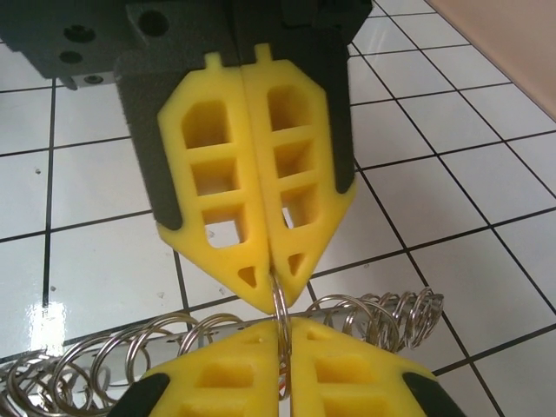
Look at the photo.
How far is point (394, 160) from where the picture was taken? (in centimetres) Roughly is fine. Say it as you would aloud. Thirty-eight centimetres.
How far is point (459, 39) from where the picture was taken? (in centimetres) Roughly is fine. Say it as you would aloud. Fifty-five centimetres.
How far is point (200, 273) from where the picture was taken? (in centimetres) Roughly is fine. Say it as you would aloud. Twenty-eight centimetres.
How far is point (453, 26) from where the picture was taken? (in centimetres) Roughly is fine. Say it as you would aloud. Fifty-seven centimetres.
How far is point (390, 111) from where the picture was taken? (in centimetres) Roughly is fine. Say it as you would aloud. Forty-three centimetres.
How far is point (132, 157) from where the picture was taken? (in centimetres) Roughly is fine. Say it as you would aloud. Thirty-four centimetres.
